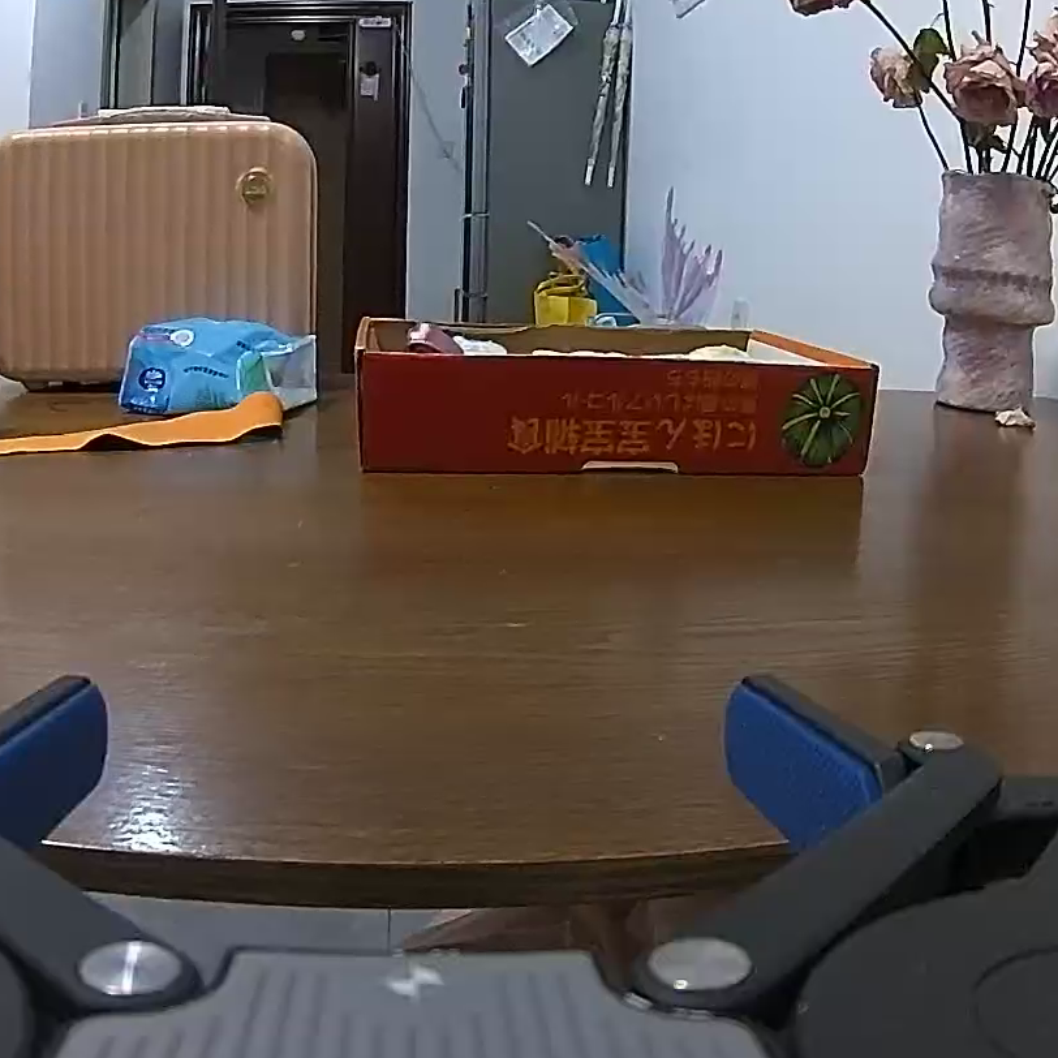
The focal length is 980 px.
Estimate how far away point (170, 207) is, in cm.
80.4
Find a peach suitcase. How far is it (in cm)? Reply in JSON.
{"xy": [147, 249], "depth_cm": 80.9}
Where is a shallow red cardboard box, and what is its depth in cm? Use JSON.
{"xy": [614, 412], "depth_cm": 56.7}
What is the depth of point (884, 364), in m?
1.52
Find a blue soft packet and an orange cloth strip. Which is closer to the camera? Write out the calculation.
Blue soft packet: at (210, 366), depth ≈ 72.0 cm
Orange cloth strip: at (119, 435), depth ≈ 62.0 cm
Compare the depths: 62.0 < 72.0
Closer to the camera: orange cloth strip
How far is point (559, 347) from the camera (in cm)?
77.9
